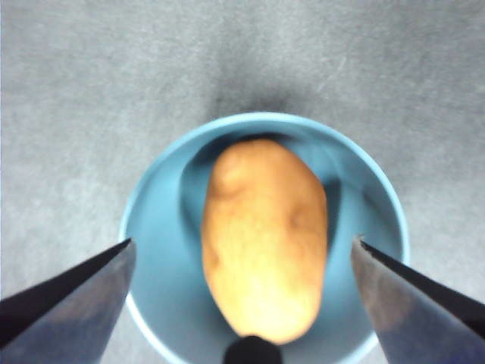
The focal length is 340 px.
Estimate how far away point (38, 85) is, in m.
0.191
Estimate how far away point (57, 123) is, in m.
0.194
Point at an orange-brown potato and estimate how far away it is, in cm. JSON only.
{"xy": [264, 238], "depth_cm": 13.4}
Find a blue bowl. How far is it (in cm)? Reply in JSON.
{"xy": [155, 249], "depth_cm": 16.3}
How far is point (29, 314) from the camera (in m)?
0.076
